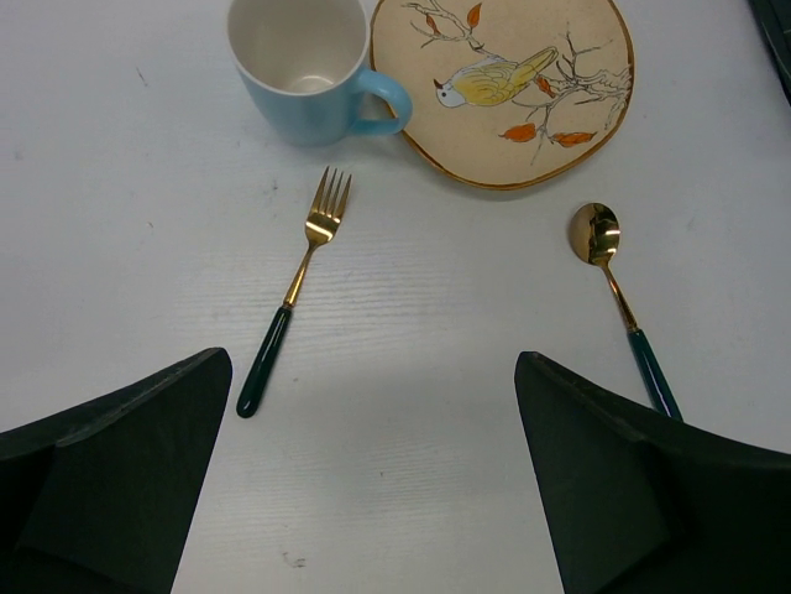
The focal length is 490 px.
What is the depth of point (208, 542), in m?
0.338
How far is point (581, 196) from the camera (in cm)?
37.5
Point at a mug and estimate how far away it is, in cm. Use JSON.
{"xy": [309, 68], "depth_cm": 35.6}
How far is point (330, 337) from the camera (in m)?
0.355
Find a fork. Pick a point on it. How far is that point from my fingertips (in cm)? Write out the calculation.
Where the fingertips would meet: at (372, 359), depth ≈ 14.9 cm
Fork: at (297, 291), depth ≈ 35.4 cm
Ahead = object depth − fingertip depth = 35.4 − 14.9 = 20.5 cm
Right of the fingertips ≈ -6.3 cm
Down from the fingertips ≈ -2.6 cm
Distance = √(ahead² + right² + down²) = √(20.5² + (-6.3)² + (-2.6)²) = 21.6 cm
